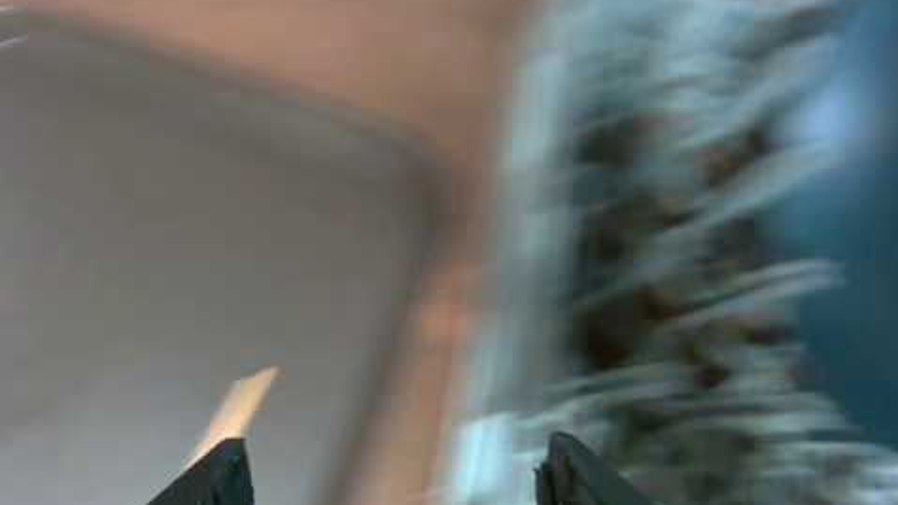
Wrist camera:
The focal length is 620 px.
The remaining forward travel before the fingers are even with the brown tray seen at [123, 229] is 9.0 inches.
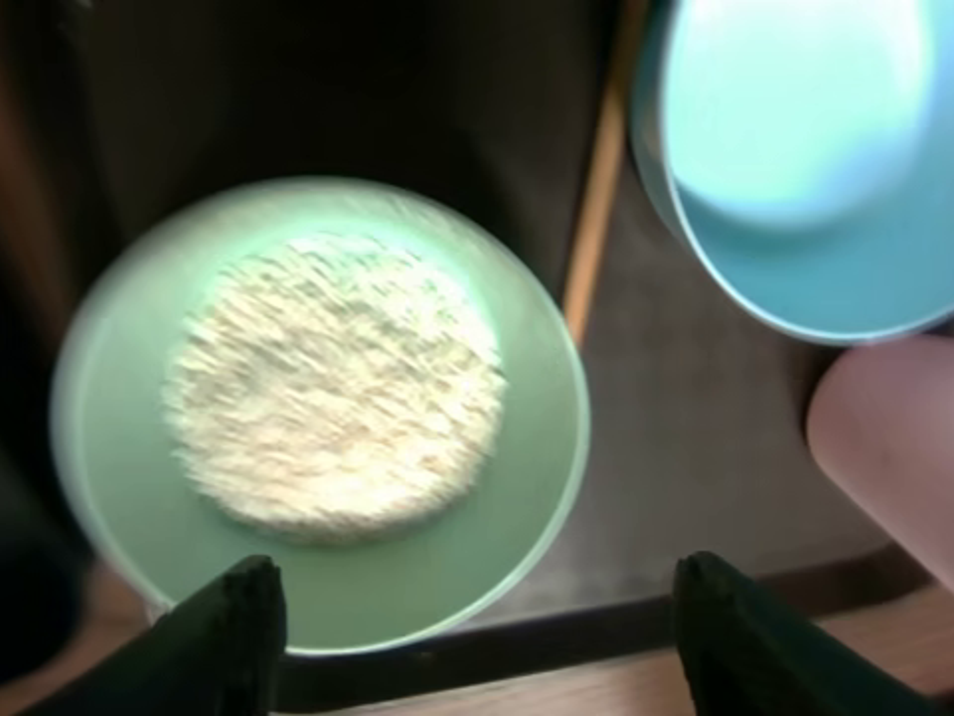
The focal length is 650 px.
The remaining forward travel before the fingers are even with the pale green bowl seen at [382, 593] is 2.4 inches.
